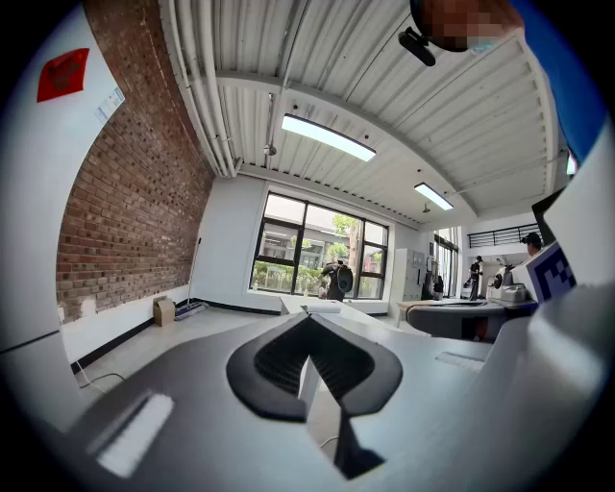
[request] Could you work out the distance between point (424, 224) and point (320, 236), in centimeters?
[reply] 381.2cm
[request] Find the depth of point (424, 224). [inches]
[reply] 166.5in
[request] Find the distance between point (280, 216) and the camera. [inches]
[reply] 131.6in
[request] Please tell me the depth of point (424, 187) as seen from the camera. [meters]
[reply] 1.975m
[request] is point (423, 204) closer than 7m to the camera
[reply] yep
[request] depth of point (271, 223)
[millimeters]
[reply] 3246mm
